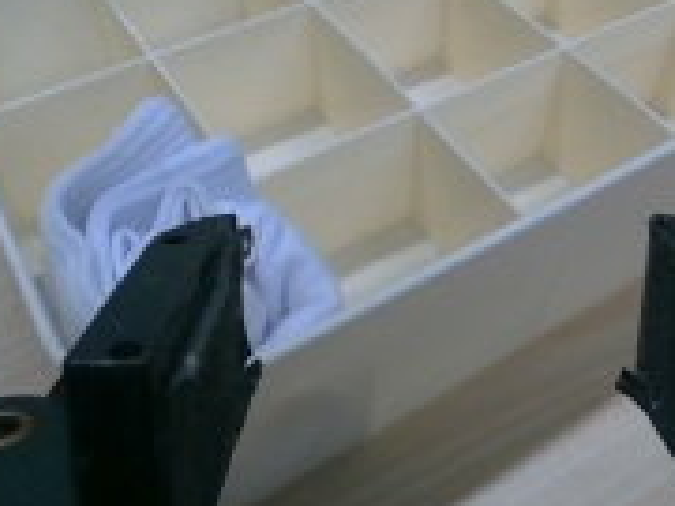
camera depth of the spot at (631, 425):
23 centimeters
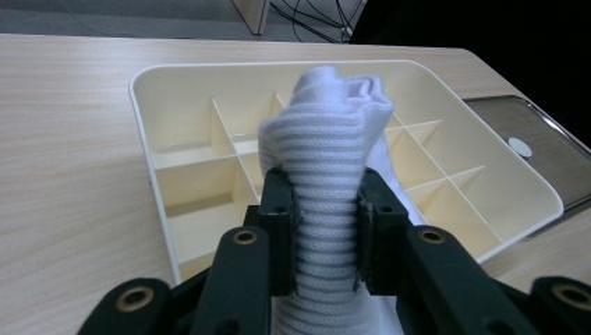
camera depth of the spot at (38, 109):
25 centimeters
